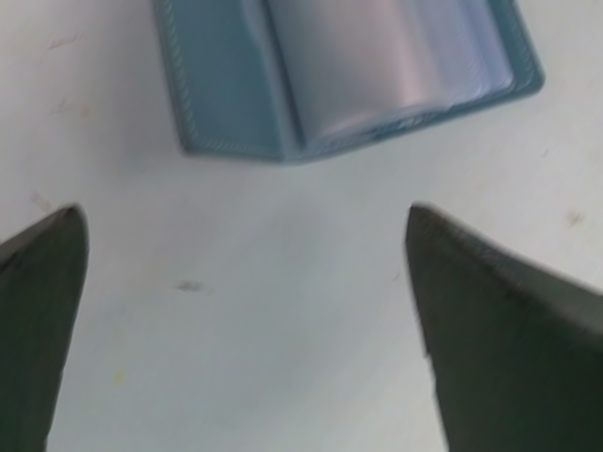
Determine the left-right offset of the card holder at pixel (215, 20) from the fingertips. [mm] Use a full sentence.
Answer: The left/right displacement of the card holder at pixel (215, 20) relative to the tool tip is 9 mm to the left.
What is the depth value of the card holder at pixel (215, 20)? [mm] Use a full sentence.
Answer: The camera depth at the card holder at pixel (215, 20) is 186 mm.
